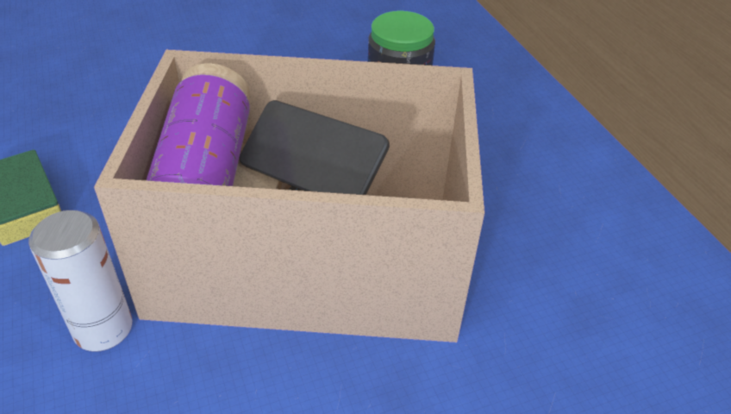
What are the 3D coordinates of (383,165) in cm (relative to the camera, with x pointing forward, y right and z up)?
(73.5, 1.9, 4.5)

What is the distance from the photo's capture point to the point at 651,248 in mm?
723

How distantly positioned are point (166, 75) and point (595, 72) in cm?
233.2

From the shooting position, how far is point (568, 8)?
3.028 metres

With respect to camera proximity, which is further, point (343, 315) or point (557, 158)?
point (557, 158)

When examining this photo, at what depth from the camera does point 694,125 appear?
7.959 ft

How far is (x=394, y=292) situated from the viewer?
0.586 metres

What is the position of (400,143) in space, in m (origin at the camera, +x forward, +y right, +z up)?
(0.712, 0.037, 0.067)

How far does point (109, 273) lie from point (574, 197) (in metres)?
0.505

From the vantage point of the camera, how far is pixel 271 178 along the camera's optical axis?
636 millimetres

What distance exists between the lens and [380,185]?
0.755 m

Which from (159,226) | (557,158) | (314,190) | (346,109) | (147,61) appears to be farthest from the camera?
(147,61)

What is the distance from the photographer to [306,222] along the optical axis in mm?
532

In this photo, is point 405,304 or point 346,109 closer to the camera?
point 405,304

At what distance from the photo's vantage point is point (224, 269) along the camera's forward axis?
1.902ft

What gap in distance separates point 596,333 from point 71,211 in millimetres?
483

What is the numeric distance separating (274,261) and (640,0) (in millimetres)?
3032
